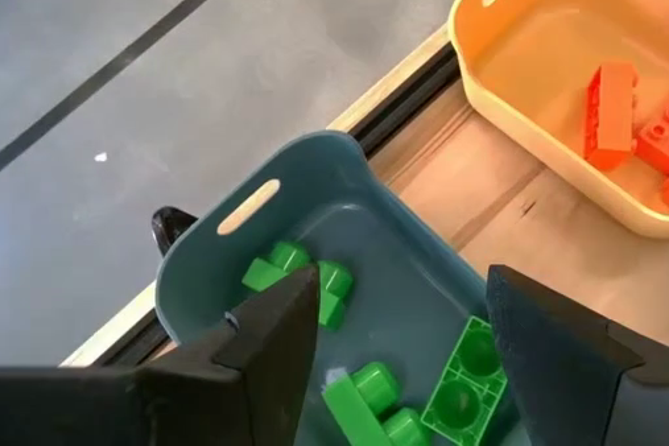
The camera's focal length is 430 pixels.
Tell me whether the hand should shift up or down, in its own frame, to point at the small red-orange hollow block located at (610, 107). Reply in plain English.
It's up in the gripper's frame.
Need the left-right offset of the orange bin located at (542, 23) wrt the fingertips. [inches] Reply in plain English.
Probably 4.8 inches to the right.
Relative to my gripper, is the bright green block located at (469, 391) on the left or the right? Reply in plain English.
From what I can see, right.
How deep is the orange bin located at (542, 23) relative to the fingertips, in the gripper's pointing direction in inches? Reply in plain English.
Something like 10.3 inches.
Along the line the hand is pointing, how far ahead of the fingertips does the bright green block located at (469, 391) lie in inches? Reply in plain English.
About 3.6 inches along the axis.
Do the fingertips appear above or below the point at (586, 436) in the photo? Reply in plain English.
In the photo, the fingertips are above the point at (586, 436).
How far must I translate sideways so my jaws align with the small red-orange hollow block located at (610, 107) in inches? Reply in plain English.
Just about 5.6 inches to the right.
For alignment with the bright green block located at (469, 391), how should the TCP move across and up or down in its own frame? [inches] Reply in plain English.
You'd move 1.7 inches to the right and 4.7 inches down.
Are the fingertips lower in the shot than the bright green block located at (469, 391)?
No.
